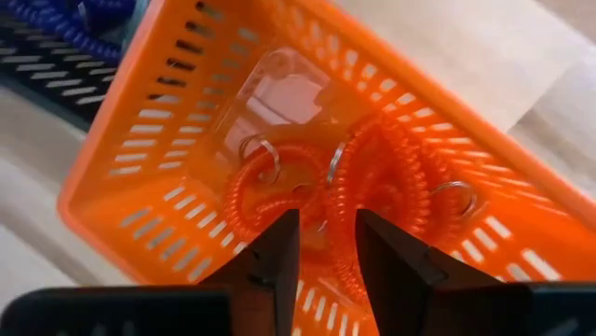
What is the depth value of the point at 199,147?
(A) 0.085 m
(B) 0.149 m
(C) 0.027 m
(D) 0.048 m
(B)
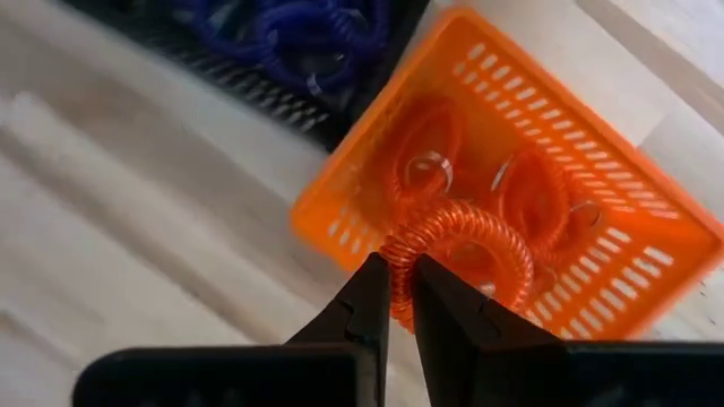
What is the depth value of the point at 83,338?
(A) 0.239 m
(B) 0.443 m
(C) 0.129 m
(A)
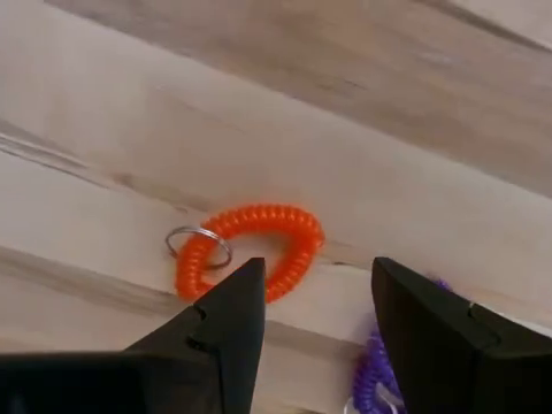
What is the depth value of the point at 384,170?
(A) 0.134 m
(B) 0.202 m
(A)
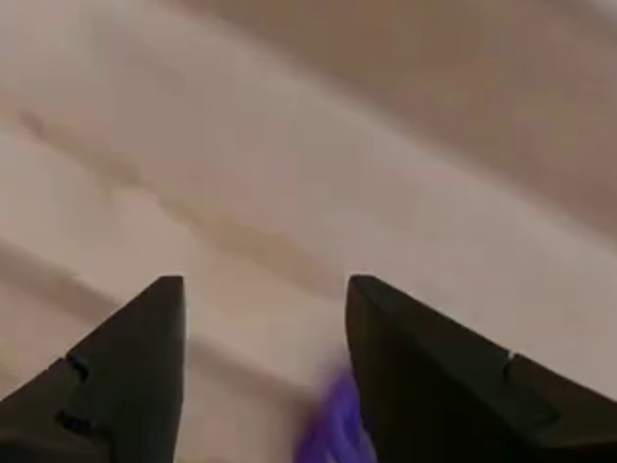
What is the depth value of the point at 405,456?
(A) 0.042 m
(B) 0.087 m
(B)
